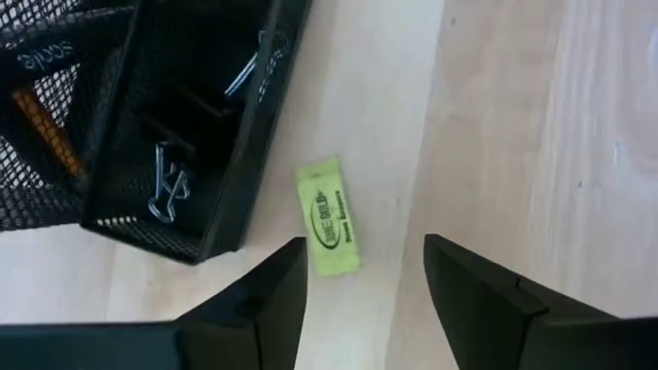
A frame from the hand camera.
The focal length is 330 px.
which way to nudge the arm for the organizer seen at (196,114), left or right Pretty sure it's left.
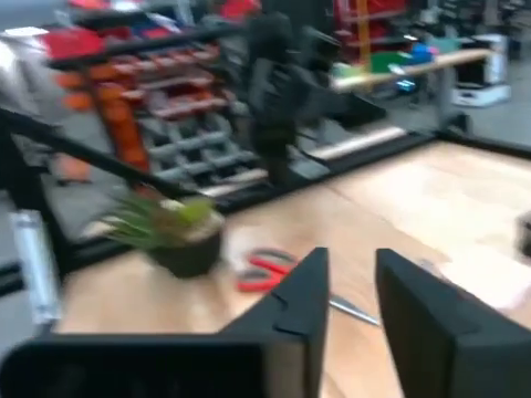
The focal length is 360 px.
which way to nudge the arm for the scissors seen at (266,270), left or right Pretty sure it's left.
